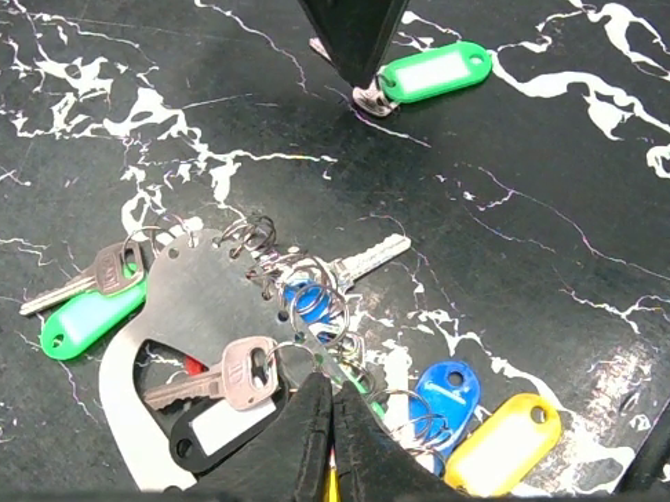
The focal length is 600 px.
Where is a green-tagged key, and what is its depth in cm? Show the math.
Position in the image: (422, 76)
Endpoints: (382, 88), (490, 56)
Size in the image = √((490 - 382)² + (88 - 56)²) = 113 px
Actual size ≈ 5.0 cm
Depth = focal length × actual size / size in the image = 600 × 5.0 / 113 = 26.5 cm
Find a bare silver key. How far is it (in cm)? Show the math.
Position in the image: (113, 272)
Endpoints: (22, 315), (141, 255)
Size in the image = √((141 - 22)² + (315 - 255)²) = 133 px
Actual size ≈ 5.2 cm
Depth = focal length × actual size / size in the image = 600 × 5.2 / 133 = 23.5 cm
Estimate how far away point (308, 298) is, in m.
0.224
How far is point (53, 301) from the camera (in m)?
0.233
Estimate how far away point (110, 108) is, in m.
0.261
